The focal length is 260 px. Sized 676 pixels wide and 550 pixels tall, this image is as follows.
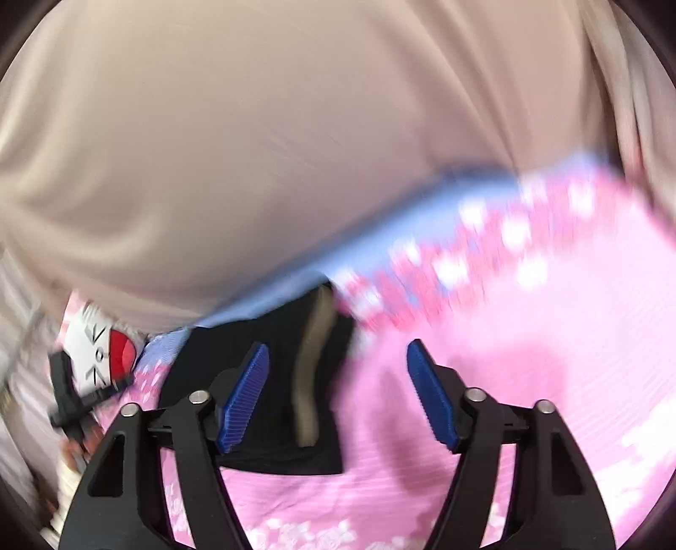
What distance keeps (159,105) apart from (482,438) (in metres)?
0.36

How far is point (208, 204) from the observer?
0.965 feet

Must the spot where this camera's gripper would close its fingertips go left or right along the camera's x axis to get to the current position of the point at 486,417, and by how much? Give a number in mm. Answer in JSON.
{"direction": "right", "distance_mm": 46}

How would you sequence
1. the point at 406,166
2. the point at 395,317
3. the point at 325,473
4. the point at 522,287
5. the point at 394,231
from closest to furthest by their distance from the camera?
the point at 325,473, the point at 522,287, the point at 395,317, the point at 406,166, the point at 394,231

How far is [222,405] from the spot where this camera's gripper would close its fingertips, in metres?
0.07

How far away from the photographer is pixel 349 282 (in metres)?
0.33

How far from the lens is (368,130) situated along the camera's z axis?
0.820 feet

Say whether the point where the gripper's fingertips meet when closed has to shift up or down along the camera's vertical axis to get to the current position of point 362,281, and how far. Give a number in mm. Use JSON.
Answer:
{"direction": "up", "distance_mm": 31}

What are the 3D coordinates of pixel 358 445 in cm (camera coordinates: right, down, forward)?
(1.7, 13.1, 17.3)

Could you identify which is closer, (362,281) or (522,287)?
(522,287)

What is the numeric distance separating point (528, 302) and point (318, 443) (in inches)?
8.09

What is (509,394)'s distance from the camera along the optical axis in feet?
0.45

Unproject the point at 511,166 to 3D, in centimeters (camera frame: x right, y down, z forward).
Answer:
(22.8, -14.3, 26.2)

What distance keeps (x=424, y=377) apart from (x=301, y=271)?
1.069 feet

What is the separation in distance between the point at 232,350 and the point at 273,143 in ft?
0.76

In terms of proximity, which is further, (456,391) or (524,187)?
(524,187)

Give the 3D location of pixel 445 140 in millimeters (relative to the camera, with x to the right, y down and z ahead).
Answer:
(131, -165, 266)

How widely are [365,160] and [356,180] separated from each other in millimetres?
30

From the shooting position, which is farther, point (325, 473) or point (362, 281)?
point (362, 281)

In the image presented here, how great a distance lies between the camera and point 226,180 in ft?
0.89

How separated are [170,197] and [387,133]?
0.28m

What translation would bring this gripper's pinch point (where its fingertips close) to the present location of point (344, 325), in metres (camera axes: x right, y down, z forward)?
(0.006, 0.012, 0.126)

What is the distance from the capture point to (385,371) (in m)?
0.21

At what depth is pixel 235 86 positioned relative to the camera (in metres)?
0.20

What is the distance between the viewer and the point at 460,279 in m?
0.24

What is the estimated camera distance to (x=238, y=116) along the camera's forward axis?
220 mm

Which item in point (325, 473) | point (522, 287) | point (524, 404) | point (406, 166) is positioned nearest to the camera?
point (524, 404)
